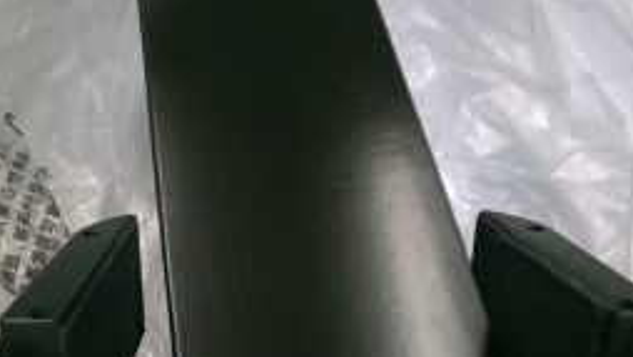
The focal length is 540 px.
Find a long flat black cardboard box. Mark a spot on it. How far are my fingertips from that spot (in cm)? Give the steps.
Where the fingertips would meet: pixel (303, 243), depth ≈ 11.2 cm
Long flat black cardboard box: pixel (295, 200), depth ≈ 8.8 cm
Forward = object depth - fingertip depth = 8.8 - 11.2 = -2.4 cm
Right of the fingertips ≈ -0.3 cm
Down from the fingertips ≈ -0.8 cm
Total distance = √(forward² + right² + down²) = √((-2.4)² + (-0.3)² + (-0.8)²) = 2.5 cm
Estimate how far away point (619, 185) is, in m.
0.144
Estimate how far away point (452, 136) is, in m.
0.154
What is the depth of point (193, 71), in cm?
10.0
